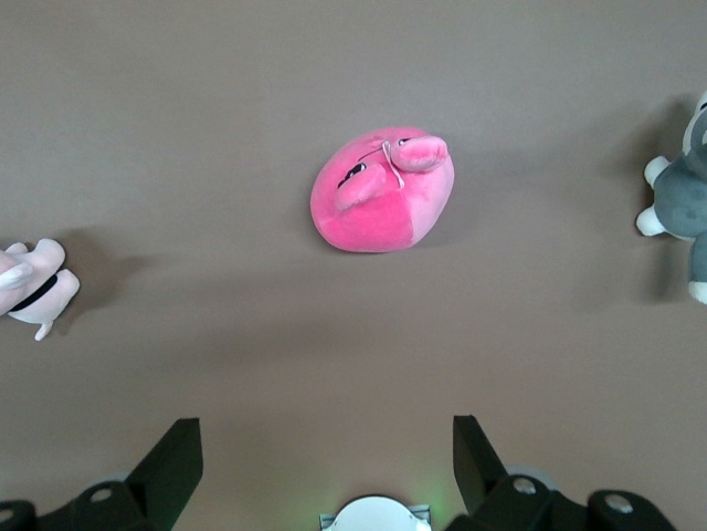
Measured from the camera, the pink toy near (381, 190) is 459 mm away.
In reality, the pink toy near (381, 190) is 171 mm wide.
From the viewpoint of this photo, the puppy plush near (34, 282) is 565 mm away.
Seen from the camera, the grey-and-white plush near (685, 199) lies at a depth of 542 mm.
